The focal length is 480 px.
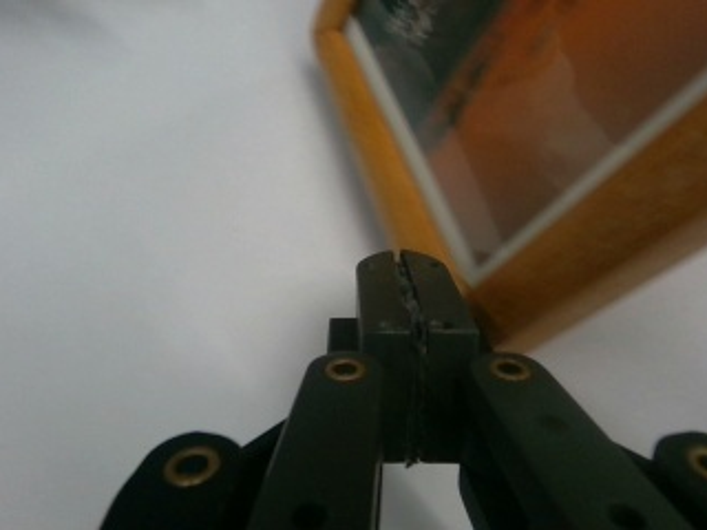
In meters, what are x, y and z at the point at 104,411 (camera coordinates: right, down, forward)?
(-0.057, 0.034, 0.110)

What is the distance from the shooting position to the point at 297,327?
0.12 m

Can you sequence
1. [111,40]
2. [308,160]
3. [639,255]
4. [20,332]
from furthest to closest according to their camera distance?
[111,40], [308,160], [20,332], [639,255]

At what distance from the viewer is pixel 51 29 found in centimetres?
17.3

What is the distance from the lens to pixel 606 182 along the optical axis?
8.0 centimetres

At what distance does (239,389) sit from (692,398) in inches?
4.19

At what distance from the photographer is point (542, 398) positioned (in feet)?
0.20

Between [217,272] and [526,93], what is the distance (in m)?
0.09

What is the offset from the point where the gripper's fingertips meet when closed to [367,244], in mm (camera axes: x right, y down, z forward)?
(-6, -12, 21)

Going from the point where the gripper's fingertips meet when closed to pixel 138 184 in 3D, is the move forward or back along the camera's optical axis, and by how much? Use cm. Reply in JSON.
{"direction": "forward", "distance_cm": 2.9}

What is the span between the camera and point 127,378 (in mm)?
114

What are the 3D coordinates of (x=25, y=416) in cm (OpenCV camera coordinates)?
(-7.5, 3.4, 10.9)

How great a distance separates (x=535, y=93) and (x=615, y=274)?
0.03 metres

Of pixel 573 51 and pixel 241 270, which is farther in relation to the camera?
pixel 241 270

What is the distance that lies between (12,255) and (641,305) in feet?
0.55

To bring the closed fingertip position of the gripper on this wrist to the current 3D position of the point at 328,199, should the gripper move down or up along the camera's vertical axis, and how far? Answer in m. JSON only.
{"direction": "up", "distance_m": 0.025}

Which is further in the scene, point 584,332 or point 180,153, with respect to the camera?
point 180,153

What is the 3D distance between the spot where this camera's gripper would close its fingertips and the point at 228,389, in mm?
45

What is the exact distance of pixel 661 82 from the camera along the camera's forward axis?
0.07m

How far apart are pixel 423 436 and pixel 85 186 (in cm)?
12.2

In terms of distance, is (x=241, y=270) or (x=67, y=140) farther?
(x=67, y=140)

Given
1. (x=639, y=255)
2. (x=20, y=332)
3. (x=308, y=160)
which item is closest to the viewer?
(x=639, y=255)

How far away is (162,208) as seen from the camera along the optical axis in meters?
0.14

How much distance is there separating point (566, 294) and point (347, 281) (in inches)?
2.48

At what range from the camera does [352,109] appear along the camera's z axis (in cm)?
12.6

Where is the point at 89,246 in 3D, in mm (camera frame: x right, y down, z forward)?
(-72, -5, 131)

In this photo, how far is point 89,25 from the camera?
175 millimetres
